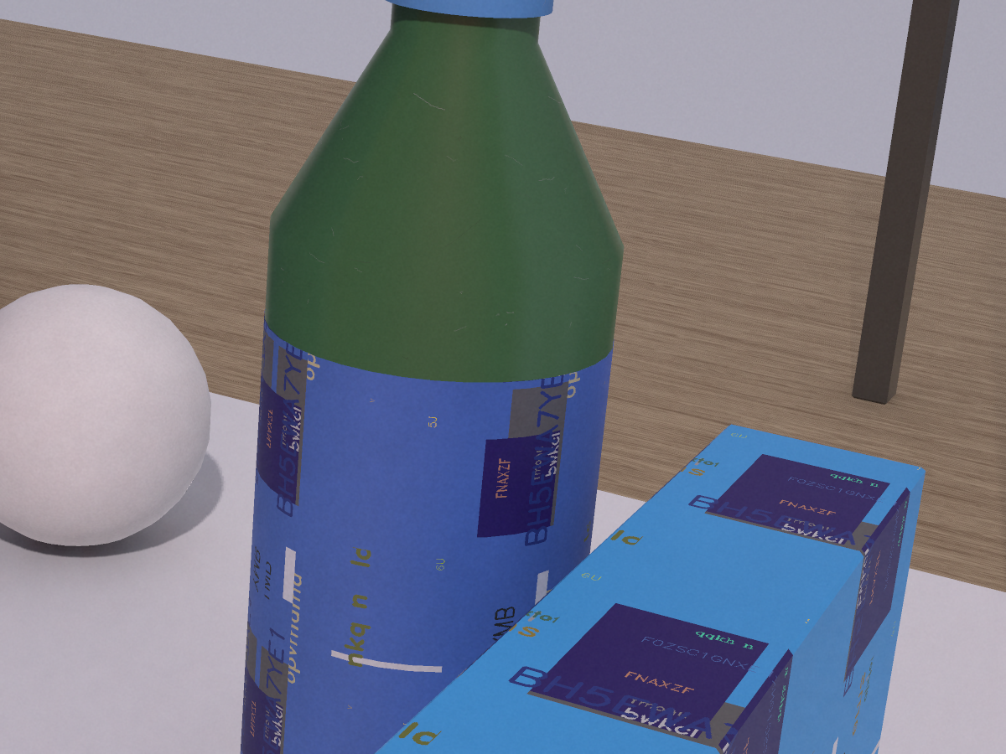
**Question:** Which one's nearer, pixel 705,632 or pixel 518,65?
**Answer:** Pixel 705,632, I think.

**Question:** Between the ball at 95,415 and pixel 601,180, which is nearer the lens?
**Answer:** The ball at 95,415 is the nearer one.

**Question:** Which has more distance from the camera: pixel 251,364 or pixel 507,410?
**Answer:** Pixel 251,364 sits farther back.

**Question:** what depth is pixel 690,291 at
Report lengths in inches.
**Answer:** That's 147.8 in.

**Question:** What's the z-distance of pixel 718,715 from the camera (inches)?
**Answer:** It's about 10.5 in away.

**Question:** Now find how far the ball at 95,415 is from pixel 705,632. Report lengths in inches.
**Answer:** I get 9.1 in.

